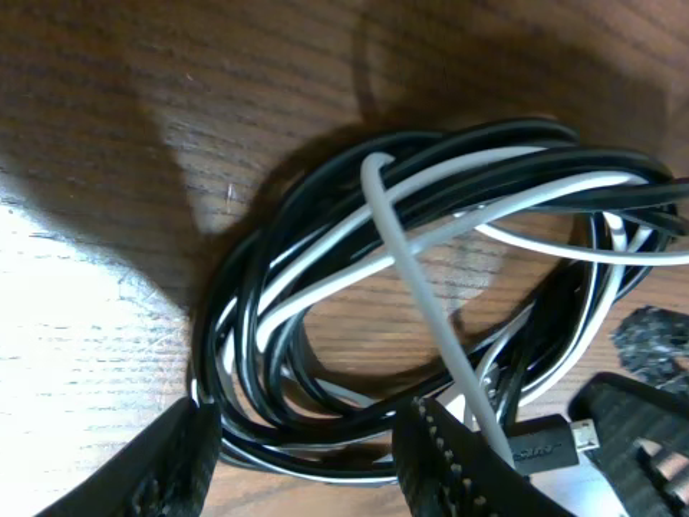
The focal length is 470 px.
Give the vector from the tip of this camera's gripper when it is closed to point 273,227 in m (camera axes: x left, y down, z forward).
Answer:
(0.005, -0.040, -0.004)

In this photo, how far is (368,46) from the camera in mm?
81

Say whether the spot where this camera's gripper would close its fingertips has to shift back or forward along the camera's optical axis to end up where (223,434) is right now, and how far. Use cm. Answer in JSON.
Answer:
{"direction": "forward", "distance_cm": 2.3}

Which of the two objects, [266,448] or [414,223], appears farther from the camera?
[266,448]

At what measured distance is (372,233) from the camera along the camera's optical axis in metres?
0.09

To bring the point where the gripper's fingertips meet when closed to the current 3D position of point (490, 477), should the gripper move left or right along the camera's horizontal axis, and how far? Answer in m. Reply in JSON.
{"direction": "right", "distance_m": 0.028}

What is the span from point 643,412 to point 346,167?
0.08 meters

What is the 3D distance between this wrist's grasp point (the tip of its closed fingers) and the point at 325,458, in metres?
0.06

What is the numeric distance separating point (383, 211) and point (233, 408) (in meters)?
0.07

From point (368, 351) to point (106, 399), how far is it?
7.1cm

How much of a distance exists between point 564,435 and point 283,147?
101 millimetres

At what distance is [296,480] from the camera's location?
177 mm

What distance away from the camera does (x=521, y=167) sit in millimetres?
92

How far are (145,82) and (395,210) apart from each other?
49mm

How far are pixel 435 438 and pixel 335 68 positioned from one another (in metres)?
0.07

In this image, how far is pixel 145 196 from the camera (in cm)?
8.2

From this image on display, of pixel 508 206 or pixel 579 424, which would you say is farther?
pixel 579 424

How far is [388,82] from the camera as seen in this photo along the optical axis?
8.7 cm

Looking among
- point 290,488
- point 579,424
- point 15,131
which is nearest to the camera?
point 15,131

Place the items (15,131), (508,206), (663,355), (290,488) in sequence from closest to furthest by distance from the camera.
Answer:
(15,131) < (508,206) < (663,355) < (290,488)

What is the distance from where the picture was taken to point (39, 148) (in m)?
0.07

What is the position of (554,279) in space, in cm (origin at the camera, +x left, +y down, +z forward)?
(-6.5, 0.6, 14.9)

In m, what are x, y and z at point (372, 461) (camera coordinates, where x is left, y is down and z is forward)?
(-0.009, 0.068, 0.157)

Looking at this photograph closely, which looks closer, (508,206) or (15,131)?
(15,131)

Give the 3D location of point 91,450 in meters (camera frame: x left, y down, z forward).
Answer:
(0.069, 0.052, 0.120)

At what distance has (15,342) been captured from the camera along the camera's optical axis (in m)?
0.09

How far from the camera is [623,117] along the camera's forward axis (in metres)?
0.12
